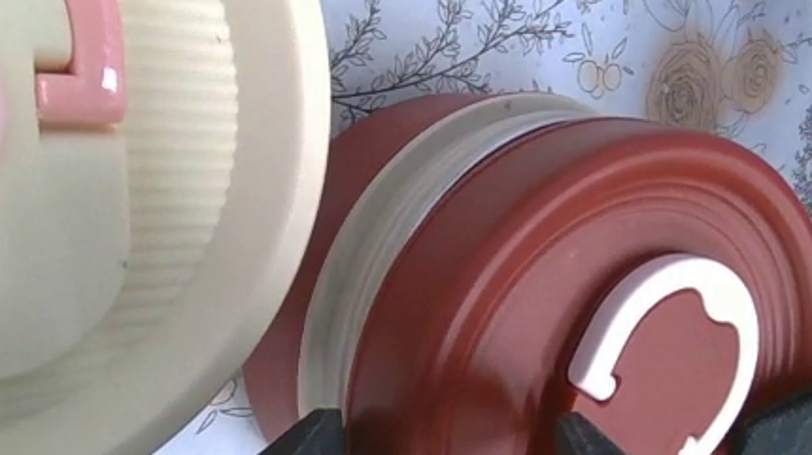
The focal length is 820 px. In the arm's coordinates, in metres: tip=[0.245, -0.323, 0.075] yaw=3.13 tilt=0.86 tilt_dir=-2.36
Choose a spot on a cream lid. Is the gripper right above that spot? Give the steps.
Cream lid: pixel (167, 240)
Spot straight below the gripper: (449, 426)
Gap right in the picture ≈ -0.044 m
Gap up in the picture ≈ 0.038 m
Picture right, in the arm's axes = (cos(yaw), sin(yaw)) = (cos(3.13), sin(3.13)) = (-1.000, 0.012)
Picture up, in the arm's axes = (-sin(yaw), cos(yaw)) = (-0.012, -1.000)
Move = gap right × picture right + gap up × picture up = -0.044 × (-1.000, 0.012) + 0.038 × (-0.012, -1.000) = (0.044, -0.039) m
Goal = tip + move = (0.245, -0.323) + (0.044, -0.039) = (0.289, -0.362) m
Distance to move = √(0.044² + (-0.039)²) = 0.059 m
Lined up (within 0.02 m)? 0.059 ≥ 0.02, so no
